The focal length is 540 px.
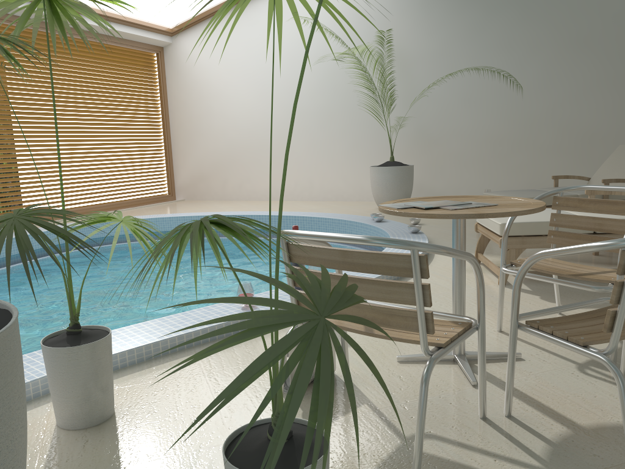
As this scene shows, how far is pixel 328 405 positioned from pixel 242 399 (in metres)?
1.45

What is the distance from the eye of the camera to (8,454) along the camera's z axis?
3.76 ft

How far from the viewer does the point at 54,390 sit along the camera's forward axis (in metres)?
1.98

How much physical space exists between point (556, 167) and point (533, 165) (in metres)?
0.33

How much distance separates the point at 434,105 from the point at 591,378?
6933mm

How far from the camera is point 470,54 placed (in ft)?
27.1

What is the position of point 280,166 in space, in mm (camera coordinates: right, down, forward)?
(-589, -1250, 9943)

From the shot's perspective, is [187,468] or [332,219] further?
[332,219]

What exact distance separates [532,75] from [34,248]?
23.7ft

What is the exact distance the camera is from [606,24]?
745cm

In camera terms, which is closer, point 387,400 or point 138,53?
point 387,400

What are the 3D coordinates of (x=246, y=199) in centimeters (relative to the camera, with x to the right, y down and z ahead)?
(-126, -66, 1036)

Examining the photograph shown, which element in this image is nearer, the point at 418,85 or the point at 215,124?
the point at 418,85

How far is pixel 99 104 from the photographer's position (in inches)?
375

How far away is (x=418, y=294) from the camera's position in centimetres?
157

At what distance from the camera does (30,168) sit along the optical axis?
830 centimetres

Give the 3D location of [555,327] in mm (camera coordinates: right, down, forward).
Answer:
(813, 309, 1810)

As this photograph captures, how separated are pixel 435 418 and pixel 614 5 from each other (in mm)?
7547

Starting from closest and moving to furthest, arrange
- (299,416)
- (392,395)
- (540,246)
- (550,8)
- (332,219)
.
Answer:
1. (299,416)
2. (392,395)
3. (540,246)
4. (332,219)
5. (550,8)

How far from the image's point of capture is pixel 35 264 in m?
6.42

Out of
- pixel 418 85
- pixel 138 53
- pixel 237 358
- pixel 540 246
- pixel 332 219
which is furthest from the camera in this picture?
pixel 138 53

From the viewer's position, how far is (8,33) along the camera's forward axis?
25.9 feet

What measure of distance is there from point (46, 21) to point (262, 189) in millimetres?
8082
